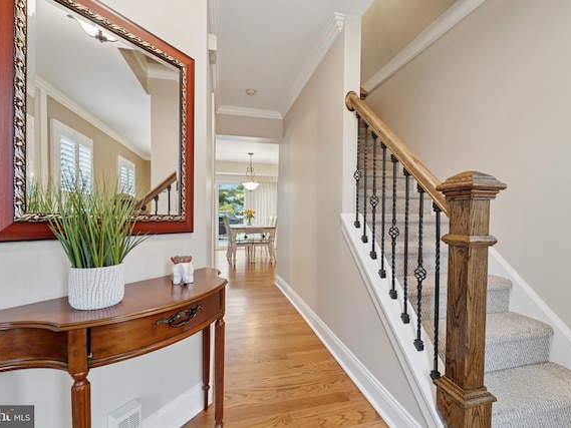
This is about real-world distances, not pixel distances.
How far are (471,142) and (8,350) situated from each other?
275cm

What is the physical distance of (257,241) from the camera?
622 centimetres

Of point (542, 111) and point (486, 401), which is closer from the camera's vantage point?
point (486, 401)

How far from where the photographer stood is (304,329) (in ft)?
8.76

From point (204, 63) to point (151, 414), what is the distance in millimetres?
1835

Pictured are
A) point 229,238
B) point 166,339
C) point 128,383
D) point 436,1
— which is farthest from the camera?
point 229,238

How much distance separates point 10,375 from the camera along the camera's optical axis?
0.91m

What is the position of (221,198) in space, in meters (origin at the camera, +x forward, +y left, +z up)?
(8.66, 2.00, 0.47)

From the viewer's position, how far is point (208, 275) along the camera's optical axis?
1.41 metres

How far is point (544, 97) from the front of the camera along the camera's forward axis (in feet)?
5.37

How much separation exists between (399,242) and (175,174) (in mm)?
1589

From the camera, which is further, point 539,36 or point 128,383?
point 539,36

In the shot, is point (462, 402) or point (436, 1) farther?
point (436, 1)

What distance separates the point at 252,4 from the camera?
6.49 ft

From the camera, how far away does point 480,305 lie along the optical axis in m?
1.02

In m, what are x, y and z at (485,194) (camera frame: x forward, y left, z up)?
(0.99, -0.72, 0.07)

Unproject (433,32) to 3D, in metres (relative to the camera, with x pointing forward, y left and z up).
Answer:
(2.51, -1.34, 1.64)

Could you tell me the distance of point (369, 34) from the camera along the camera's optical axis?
314 cm

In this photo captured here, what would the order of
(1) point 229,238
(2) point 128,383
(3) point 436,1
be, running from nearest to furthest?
(2) point 128,383, (3) point 436,1, (1) point 229,238

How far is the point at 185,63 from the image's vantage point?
4.77ft

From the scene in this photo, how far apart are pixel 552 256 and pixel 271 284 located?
3.36 metres

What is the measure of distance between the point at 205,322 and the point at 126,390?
0.52 m

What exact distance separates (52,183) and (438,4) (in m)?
3.05
